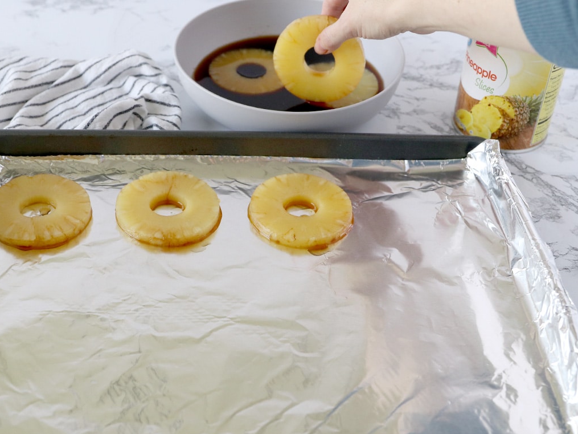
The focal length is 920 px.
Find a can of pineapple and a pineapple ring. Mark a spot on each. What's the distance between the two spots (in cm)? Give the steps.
Can of pineapple: at (507, 96), depth ~ 79.7 cm
Pineapple ring: at (168, 194), depth ~ 78.5 cm
Difference in the image plane ~ 30.6 cm
Depth difference = 79.7 - 78.5 = 1.2 cm
Total distance = sqrt(difference in the image plane**2 + depth difference**2) = sqrt(30.6**2 + 1.2**2) = 30.6 cm
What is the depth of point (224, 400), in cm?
66.6
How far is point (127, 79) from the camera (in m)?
0.89
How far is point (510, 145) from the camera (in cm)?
84.9
